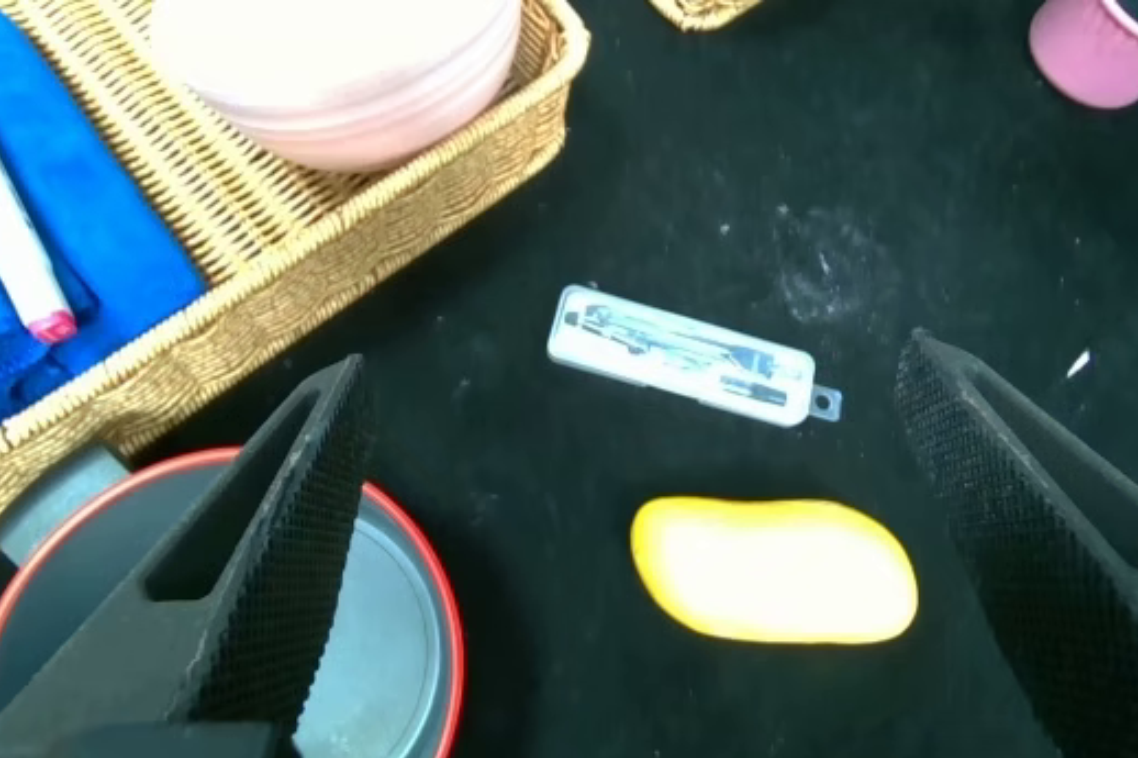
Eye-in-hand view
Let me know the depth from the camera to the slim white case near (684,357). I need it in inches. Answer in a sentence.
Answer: The distance from the camera to the slim white case near (684,357) is 13.1 in.
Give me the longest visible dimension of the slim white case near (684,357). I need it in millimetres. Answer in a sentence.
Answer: Along its longest axis, the slim white case near (684,357) measures 145 mm.
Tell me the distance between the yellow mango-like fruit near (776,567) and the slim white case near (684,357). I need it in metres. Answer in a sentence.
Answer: The vector from the yellow mango-like fruit near (776,567) to the slim white case near (684,357) has a length of 0.105 m.
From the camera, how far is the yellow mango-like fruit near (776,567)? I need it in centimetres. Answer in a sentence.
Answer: Measured from the camera, the yellow mango-like fruit near (776,567) is 27.7 cm away.
